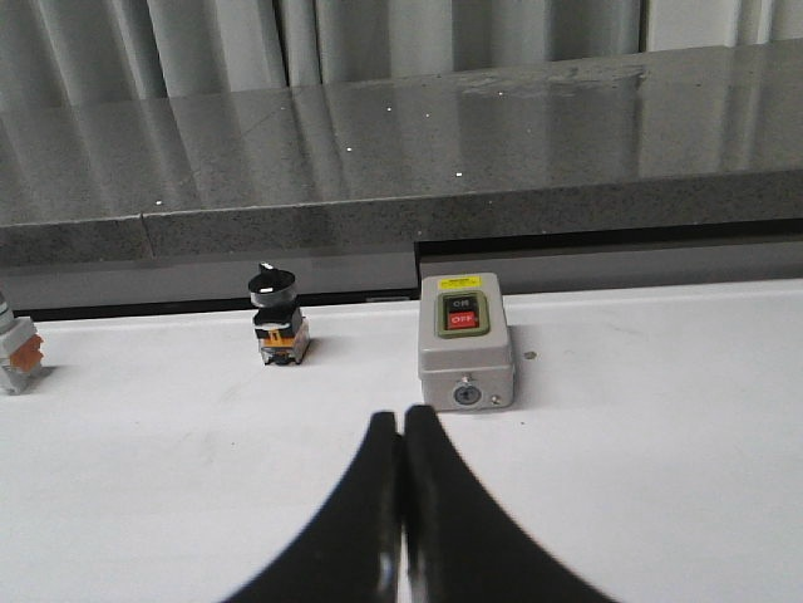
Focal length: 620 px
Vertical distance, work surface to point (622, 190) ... 4 inches.
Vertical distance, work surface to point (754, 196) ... 3 inches.
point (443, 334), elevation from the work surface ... 2 inches.
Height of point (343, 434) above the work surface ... 0 inches.
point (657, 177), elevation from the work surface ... 4 inches.
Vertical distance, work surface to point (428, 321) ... 2 inches.
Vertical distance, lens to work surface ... 10 inches.
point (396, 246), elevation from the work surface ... 2 inches.
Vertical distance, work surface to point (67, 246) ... 3 inches.
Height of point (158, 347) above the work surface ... 0 inches.
